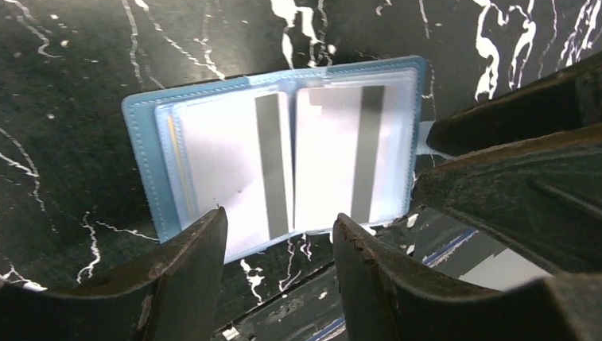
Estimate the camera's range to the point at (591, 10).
29.6 cm
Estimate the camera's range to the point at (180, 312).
8.2 cm
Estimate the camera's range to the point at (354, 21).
18.7 cm
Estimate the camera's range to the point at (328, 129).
18.4 cm
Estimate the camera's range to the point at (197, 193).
16.9 cm
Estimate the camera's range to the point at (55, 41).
12.4 cm
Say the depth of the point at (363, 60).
19.9 cm
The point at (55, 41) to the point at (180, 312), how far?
11.3 cm
